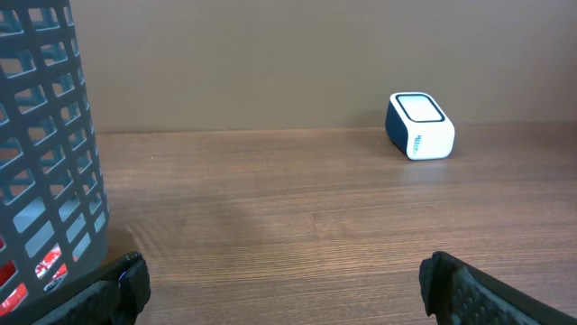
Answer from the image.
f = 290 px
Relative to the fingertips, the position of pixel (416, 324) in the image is lower.
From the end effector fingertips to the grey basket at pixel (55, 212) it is 9 inches.
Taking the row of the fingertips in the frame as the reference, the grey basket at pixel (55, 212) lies above it.
